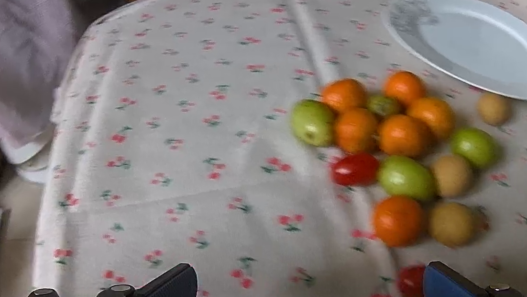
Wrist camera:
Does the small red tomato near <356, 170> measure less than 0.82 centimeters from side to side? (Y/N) N
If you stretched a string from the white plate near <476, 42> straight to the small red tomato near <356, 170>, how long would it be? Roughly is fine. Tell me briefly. Just about 23 centimeters.
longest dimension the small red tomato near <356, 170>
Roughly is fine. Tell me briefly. Looks like 3 centimeters.
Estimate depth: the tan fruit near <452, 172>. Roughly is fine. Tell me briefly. Approximately 21 centimeters.
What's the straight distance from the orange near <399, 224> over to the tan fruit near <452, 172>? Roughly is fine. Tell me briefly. Roughly 5 centimeters in a straight line.
